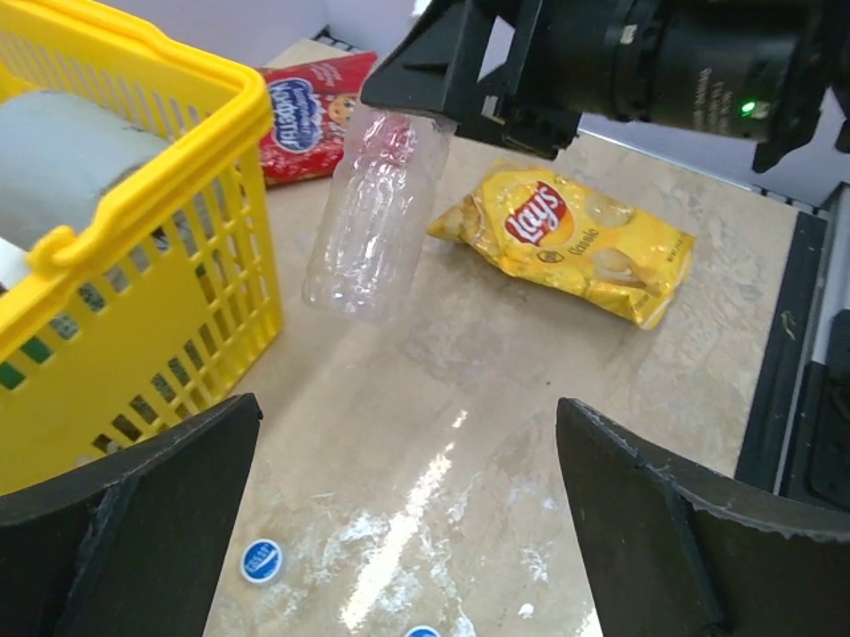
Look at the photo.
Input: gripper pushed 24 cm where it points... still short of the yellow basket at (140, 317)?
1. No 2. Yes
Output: 1
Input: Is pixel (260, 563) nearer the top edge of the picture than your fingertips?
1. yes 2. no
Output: 2
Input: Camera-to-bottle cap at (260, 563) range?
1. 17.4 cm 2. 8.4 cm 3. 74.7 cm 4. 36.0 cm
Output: 4
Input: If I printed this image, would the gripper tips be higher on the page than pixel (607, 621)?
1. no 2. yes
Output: 2
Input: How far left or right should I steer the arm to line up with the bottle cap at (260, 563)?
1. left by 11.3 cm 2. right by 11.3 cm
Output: 1
